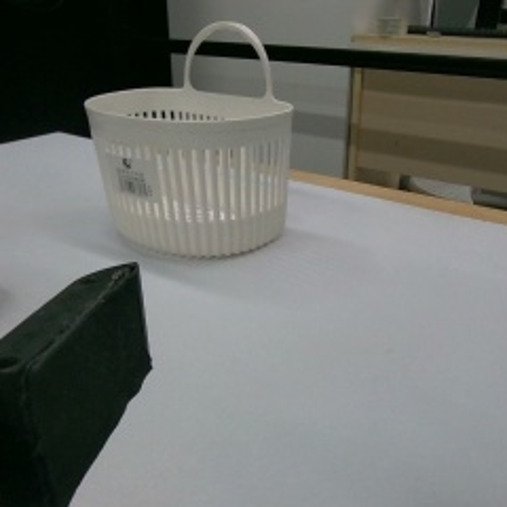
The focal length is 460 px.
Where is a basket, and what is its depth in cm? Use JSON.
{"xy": [191, 144], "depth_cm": 29.2}
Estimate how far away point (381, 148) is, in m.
1.537
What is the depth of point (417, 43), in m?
1.304
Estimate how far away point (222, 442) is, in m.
0.191
